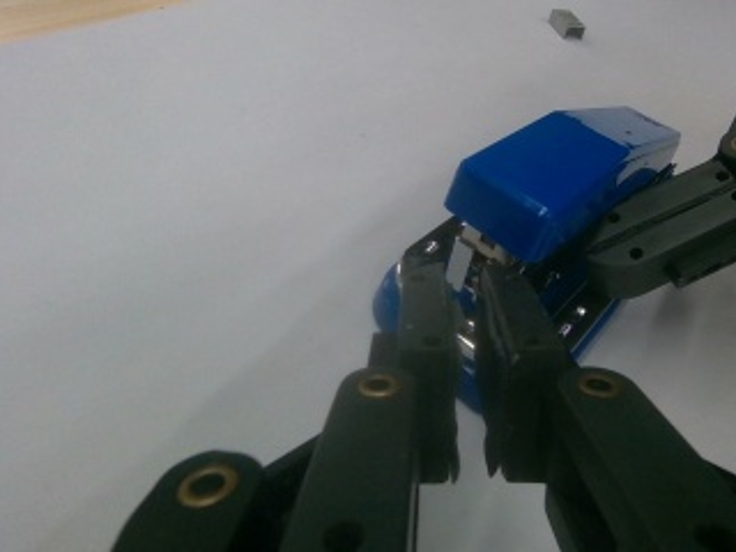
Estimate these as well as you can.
- Give the depth of the point at 422,118 relative to the camera. Report lengths in centimetres. Leave out the unit.
= 22
- what depth is the point at 394,323 at
Report lengths in centimetres. Leave out the unit.
= 14
- Verify: the point at 47,148 has smaller depth from the camera than the point at 525,359.
= No
- Find the depth of the point at 17,159. Report lengths in centimetres. Leave out the unit.
= 18
- I'd like the distance from the camera to the point at 284,336. Report lengths in centimetres. Leave out the unit.
= 14
- What's the distance to the point at 295,116 from the camera position in centimetres? Leave out the unit.
= 21
